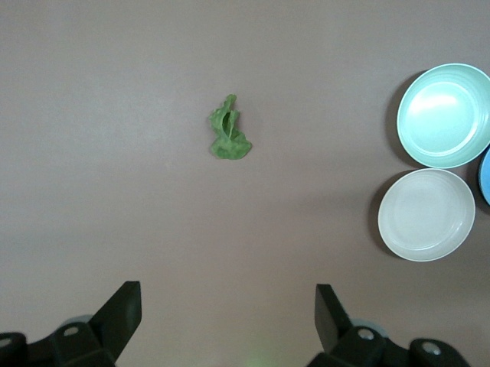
Question: Let's figure out how wide the beige plate near (427, 215) is.
Answer: approximately 20 cm

Question: How far are the dark green lettuce near (229, 128) and the pale mint-green plate near (446, 115) from each other?
Answer: approximately 43 cm

